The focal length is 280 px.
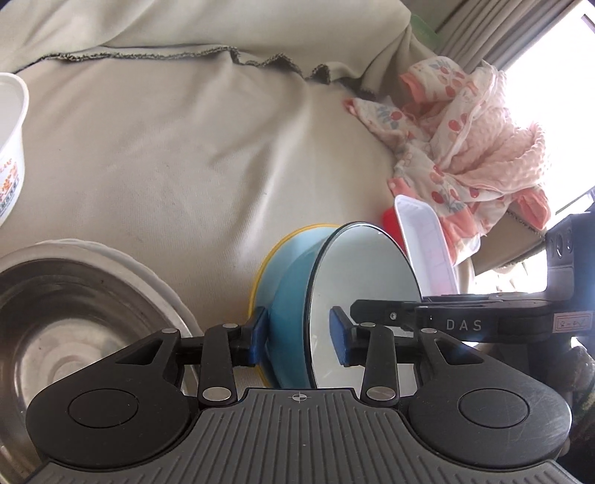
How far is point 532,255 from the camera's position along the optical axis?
1.502 feet

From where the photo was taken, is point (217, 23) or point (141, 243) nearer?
point (141, 243)

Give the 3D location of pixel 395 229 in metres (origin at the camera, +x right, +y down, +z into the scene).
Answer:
(0.125, -0.021, 0.347)

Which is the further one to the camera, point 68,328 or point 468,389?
point 68,328

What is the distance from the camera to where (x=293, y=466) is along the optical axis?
0.039m

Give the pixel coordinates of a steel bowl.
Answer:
(55, 317)

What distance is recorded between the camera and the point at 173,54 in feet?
1.015

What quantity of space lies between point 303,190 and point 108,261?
0.227m

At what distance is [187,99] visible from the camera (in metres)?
0.279

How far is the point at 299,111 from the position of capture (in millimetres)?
355

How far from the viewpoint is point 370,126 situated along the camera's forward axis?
491 millimetres

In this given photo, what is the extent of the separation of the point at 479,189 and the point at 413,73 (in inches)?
11.03

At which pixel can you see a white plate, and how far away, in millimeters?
(148, 278), 143 millimeters

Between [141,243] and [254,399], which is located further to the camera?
[141,243]

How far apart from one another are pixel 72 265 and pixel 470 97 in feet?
2.017

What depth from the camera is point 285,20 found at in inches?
14.93

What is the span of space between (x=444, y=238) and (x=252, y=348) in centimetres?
38.7

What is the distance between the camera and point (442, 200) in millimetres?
437

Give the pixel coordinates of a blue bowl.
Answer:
(293,298)

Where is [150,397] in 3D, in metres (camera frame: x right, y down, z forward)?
(-0.036, 0.037, 0.054)
